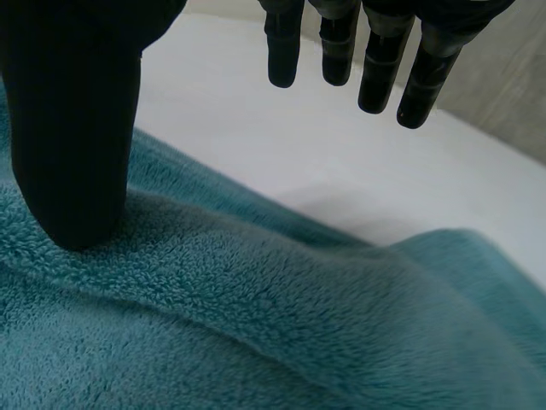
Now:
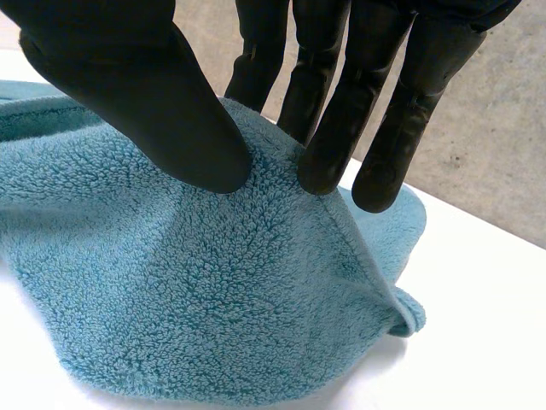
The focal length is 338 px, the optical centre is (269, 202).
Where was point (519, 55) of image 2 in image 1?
out of view
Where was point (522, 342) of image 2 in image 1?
out of view
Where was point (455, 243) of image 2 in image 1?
out of view
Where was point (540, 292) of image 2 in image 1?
out of view
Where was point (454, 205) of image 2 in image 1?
out of view
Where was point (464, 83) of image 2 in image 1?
out of view
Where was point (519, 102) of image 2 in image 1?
out of view
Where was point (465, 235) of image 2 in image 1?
out of view
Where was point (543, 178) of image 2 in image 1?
out of view
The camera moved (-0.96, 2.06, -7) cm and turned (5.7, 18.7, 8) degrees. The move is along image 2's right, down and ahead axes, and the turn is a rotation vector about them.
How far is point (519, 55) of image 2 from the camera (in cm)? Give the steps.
Match in image 1: out of view, so can't triangulate
Estimated depth ~ 50.5 cm
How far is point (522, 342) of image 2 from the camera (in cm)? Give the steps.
Match in image 1: out of view, so can't triangulate
Estimated depth ~ 36.9 cm
